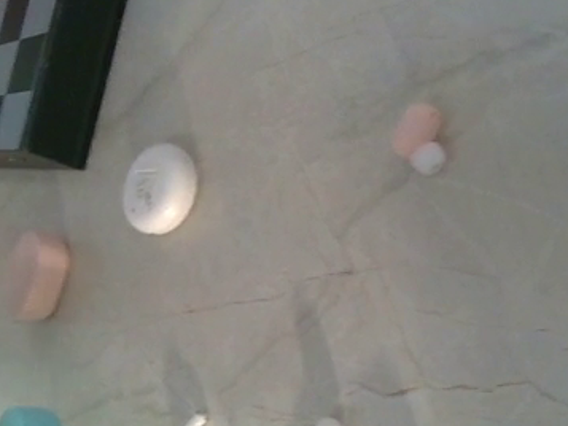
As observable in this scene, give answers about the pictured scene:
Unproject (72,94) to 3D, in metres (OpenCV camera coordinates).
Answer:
(-0.138, -0.076, 0.410)

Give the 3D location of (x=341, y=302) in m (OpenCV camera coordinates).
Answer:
(0.023, 0.037, 0.257)

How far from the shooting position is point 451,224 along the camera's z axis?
23.5cm

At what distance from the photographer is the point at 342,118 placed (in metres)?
0.283

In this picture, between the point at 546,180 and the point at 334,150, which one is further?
the point at 334,150

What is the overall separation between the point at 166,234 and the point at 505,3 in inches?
7.82

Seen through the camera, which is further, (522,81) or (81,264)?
(81,264)

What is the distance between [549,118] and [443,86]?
0.046m

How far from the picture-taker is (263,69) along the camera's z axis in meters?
0.327

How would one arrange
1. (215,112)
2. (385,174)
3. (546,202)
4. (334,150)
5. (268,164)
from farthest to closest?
(215,112), (268,164), (334,150), (385,174), (546,202)

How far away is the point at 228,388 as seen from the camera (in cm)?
28.4

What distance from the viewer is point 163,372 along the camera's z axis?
0.317 metres

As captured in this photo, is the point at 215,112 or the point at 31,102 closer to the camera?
the point at 215,112

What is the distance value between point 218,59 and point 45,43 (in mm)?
134

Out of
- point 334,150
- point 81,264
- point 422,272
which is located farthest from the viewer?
point 81,264

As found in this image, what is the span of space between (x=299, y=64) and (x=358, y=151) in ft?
0.208

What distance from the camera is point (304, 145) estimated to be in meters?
0.294

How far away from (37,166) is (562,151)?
14.02 inches

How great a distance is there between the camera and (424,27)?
26.8 cm

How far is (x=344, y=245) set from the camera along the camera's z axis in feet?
0.864

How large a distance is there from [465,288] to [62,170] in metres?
0.313

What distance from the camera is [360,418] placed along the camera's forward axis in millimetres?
236

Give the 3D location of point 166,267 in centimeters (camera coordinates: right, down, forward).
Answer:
(-6.4, 3.0, 33.7)
